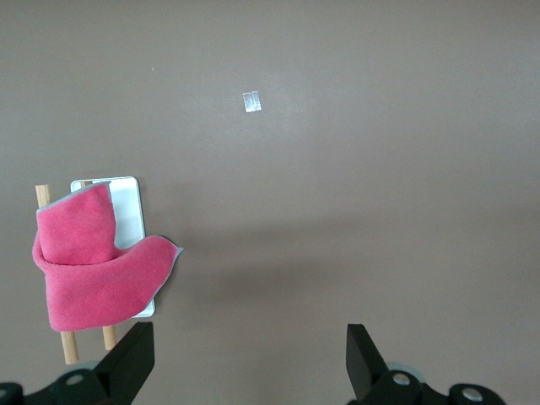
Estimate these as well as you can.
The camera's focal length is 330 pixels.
**What's the depth of the cloth @ x=83, y=261 in this frame, in cm?**
Approx. 43.5 cm.

**the depth at the surface at x=72, y=317, in cm?**
Approx. 42.6 cm.

**distance from camera to the small shiny scrap @ x=251, y=101, in cm?**
Approx. 52.4 cm.

**Which has the larger depth value, the surface at x=190, y=64 or the surface at x=369, y=393?**
The surface at x=190, y=64.

**distance from camera to the surface at x=260, y=202, in cm?**
Approx. 54.7 cm.

**Please estimate how far the surface at x=418, y=67 lies from the small shiny scrap @ x=251, y=101. Answer in cm.**
Approx. 27.6 cm.

**does the camera sit more than 78 cm from the surface at x=418, y=67**
No.

